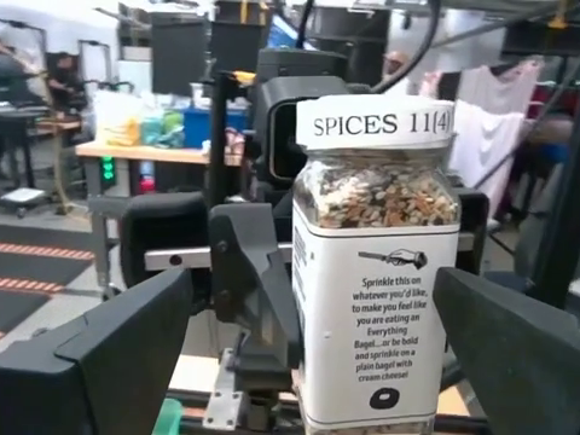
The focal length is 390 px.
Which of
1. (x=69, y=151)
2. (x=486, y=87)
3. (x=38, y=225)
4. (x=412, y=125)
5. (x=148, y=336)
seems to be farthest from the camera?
(x=69, y=151)

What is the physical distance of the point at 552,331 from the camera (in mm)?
69

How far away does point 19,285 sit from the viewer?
8.261 ft

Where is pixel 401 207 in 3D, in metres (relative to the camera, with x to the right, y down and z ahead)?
(0.029, -0.003, 0.104)

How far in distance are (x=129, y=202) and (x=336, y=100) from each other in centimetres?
12.6

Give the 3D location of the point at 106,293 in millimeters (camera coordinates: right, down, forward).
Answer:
(-1127, 465, 2360)

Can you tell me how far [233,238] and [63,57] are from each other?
5510 millimetres

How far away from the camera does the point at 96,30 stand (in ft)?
15.24

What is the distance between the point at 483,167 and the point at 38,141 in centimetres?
500.3

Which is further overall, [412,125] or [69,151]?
[69,151]

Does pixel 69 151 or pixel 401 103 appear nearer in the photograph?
pixel 401 103

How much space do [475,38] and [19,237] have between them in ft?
17.24

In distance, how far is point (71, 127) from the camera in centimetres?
435.9

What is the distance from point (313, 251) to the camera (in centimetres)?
10.5

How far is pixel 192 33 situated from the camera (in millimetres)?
2445

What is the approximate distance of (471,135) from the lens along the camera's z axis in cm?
414.0

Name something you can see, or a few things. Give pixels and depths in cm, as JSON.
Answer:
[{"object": "jar", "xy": [371, 278], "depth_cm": 10.7}]

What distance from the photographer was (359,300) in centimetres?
10.8
